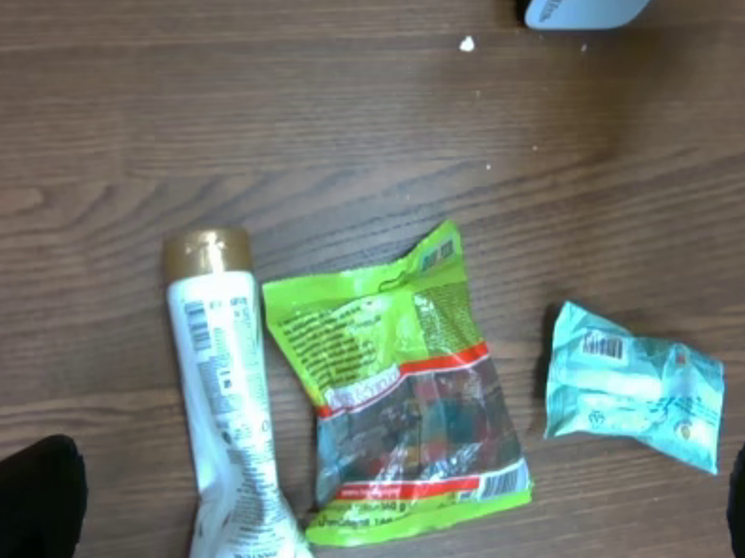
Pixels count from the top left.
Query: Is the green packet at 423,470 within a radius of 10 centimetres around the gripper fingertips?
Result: Nope.
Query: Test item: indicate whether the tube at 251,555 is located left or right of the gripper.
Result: Left.
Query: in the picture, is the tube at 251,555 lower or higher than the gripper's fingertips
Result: Lower.
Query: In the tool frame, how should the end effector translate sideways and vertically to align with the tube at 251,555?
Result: 7.1 centimetres left / 19.1 centimetres down.
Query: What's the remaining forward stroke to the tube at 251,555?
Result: Approx. 13.3 centimetres.
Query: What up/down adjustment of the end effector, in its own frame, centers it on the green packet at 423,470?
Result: 18.7 centimetres down.
